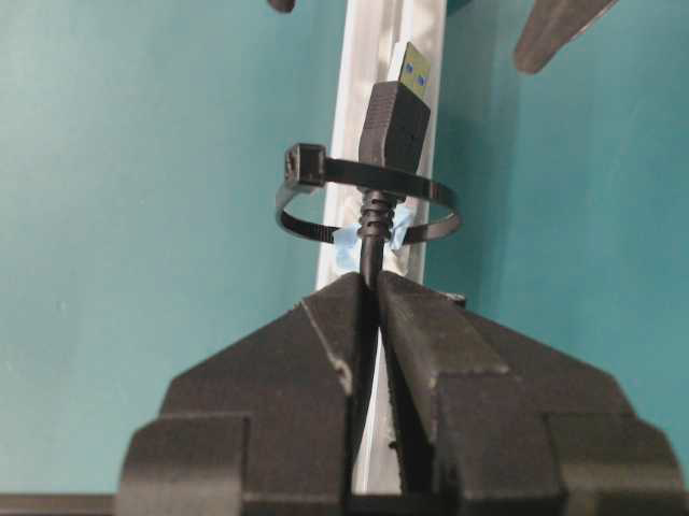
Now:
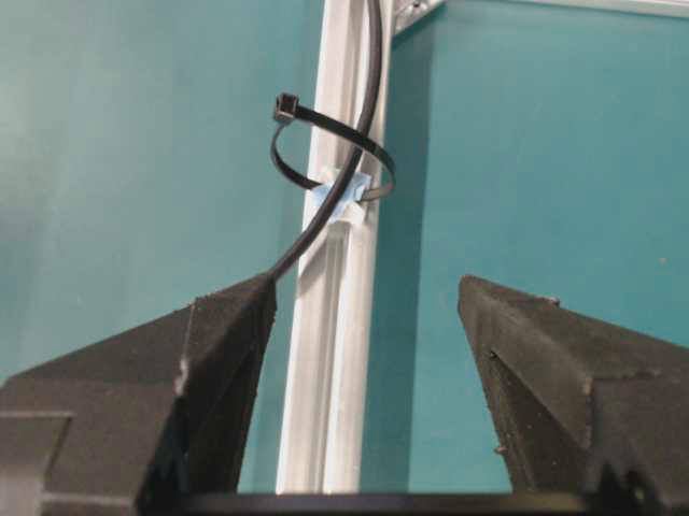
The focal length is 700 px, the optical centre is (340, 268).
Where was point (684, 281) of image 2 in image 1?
out of view
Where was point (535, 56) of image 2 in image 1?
[636, 27]
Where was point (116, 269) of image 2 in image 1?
[55, 322]
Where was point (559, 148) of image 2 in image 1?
[666, 160]
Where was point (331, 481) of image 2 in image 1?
out of view
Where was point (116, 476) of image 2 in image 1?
on the gripper
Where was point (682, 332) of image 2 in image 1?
out of view
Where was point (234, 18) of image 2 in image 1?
out of view
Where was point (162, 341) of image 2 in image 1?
on the gripper
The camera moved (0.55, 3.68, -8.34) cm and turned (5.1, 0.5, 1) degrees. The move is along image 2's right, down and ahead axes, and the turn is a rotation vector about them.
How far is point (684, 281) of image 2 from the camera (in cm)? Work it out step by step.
Same point in image 1: out of view, so can't triangulate
Depth by eye ≈ 29.8 cm
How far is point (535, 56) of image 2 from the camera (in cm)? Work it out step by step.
Same point in image 1: (636, 27)
Lens distortion: small
With the camera's turn undone = (636, 27) rotated by (-5.1, -0.5, -1) degrees = (618, 91)
Shift in x = 618 − 535 = 83 px
Pixels from centre = 618 − 340 = 278 px
Depth = (focal length × move right − pixels from centre × move ahead) ÷ shift = (700 × 0.55 − 278 × (-8.34)) ÷ 83 = (385 − (-2318.52)) ÷ 83 = 2703.52 ÷ 83 = 32.6 cm
